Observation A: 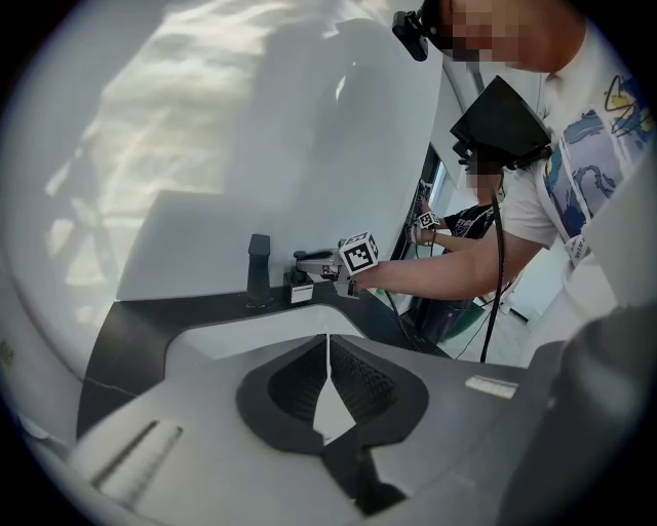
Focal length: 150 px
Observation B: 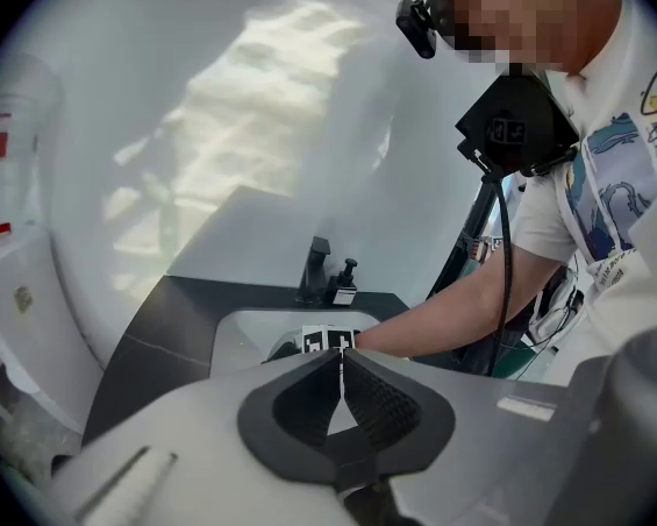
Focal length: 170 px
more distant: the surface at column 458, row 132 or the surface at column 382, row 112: the surface at column 458, row 132
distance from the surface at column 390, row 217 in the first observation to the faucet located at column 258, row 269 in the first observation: 586 millimetres
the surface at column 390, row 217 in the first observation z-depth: 657 millimetres
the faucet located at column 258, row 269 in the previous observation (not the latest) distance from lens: 312 millimetres
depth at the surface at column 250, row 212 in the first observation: 331 millimetres
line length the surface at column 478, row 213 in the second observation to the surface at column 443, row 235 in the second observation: 918 millimetres
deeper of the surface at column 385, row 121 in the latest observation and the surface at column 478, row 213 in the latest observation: the surface at column 478, row 213 in the latest observation
